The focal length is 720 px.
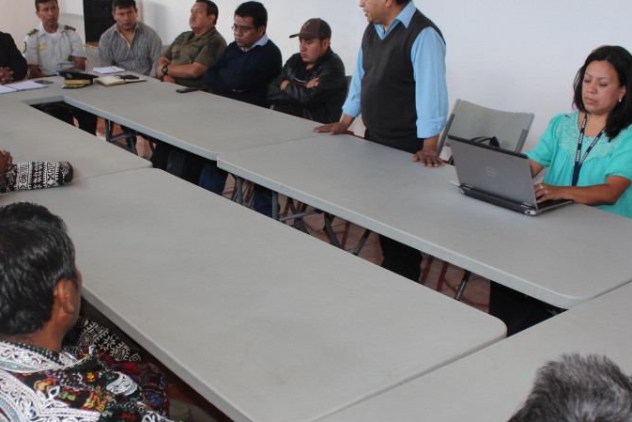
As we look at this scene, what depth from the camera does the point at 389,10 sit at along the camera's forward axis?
10.3ft

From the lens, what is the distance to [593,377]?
90 centimetres

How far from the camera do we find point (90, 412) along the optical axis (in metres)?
1.10

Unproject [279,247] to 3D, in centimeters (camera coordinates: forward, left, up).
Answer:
(214, 11, -11)

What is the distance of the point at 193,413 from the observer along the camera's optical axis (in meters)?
2.56

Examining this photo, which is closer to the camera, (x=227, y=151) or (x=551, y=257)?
(x=551, y=257)

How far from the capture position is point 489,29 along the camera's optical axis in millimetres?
5067

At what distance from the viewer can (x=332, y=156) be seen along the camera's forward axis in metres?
3.04

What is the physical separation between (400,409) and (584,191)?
1409 mm

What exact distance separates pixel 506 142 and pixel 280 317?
209cm

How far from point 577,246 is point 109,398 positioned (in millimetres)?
1524

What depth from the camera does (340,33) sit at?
6037 millimetres

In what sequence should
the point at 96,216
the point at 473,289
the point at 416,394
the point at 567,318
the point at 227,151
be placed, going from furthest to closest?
the point at 473,289
the point at 227,151
the point at 96,216
the point at 567,318
the point at 416,394

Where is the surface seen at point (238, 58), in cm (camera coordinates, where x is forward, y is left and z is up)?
(459, 50, 97)

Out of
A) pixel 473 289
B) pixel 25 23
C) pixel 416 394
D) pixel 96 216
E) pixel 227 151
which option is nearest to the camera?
pixel 416 394

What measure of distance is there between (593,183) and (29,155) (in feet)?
7.35

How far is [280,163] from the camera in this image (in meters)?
2.92

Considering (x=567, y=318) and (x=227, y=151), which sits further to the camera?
(x=227, y=151)

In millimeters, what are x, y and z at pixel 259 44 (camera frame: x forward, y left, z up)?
(4574, 359, 1051)

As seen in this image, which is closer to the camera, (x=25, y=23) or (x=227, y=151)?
(x=227, y=151)

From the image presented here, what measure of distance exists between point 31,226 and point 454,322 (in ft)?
3.24

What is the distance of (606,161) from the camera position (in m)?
2.60

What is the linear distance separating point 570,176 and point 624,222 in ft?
1.14
